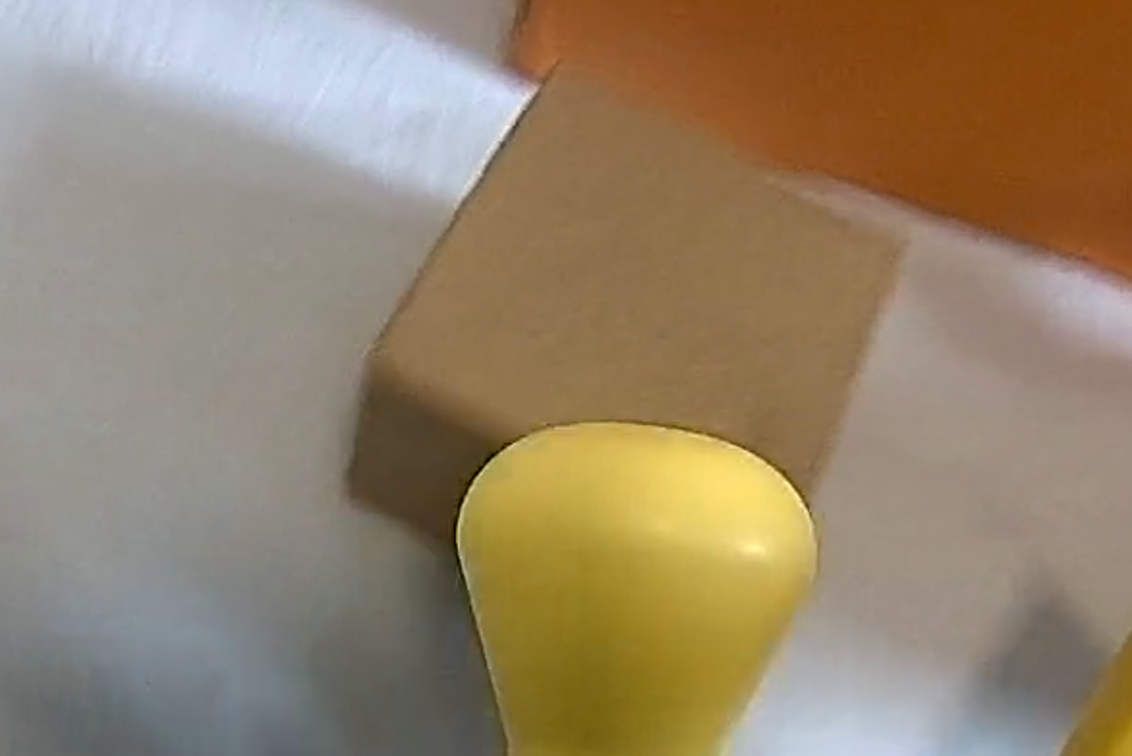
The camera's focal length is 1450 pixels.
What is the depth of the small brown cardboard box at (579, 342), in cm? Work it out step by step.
True size ~ 5.7 cm
Endpoints: (426, 263), (821, 467)
Apparent size = sqrt((821 - 426)**2 + (467 - 263)**2) = 445 px
Distance from the camera = focal length * true size / apparent size = 1450 * 5.7 / 445 = 18.6 cm
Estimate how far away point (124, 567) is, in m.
0.193
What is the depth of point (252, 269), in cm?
21.7
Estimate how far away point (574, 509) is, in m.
0.136
